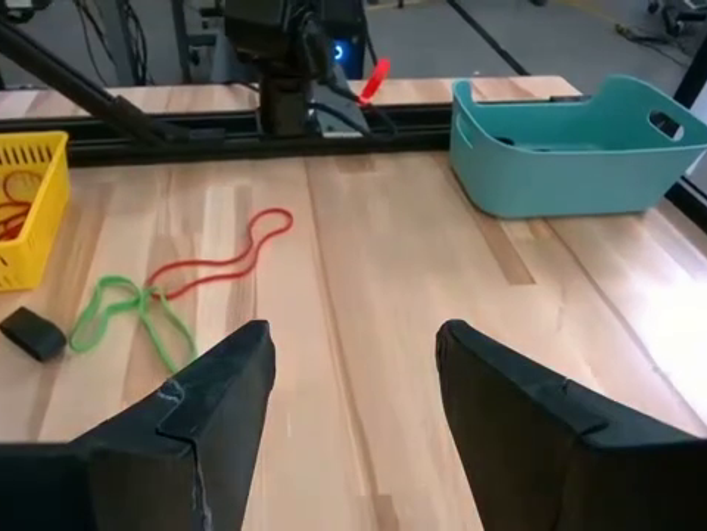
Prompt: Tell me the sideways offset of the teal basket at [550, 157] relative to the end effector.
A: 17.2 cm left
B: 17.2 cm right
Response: B

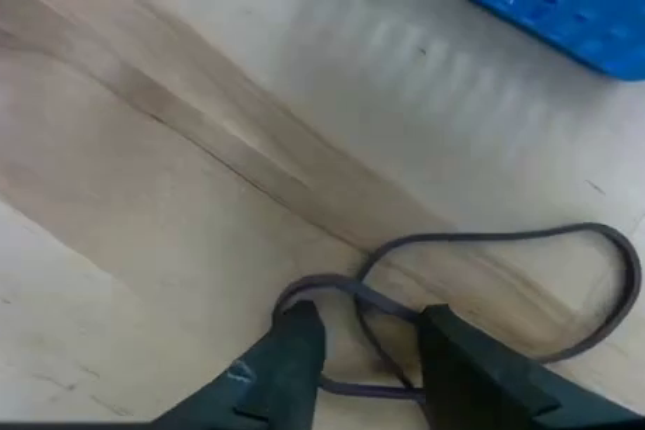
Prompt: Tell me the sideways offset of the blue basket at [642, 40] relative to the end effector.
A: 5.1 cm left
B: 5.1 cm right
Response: B

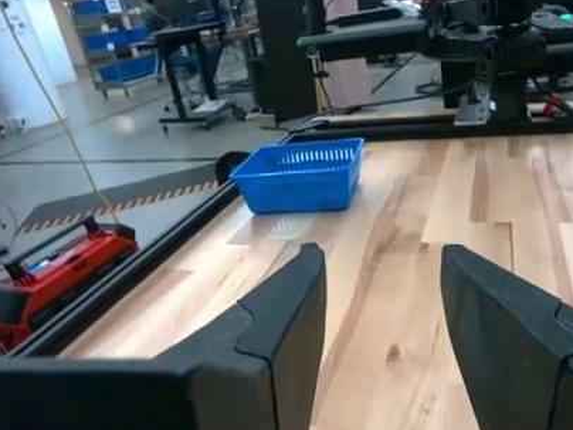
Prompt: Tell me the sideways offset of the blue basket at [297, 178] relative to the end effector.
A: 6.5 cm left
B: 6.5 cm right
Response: A

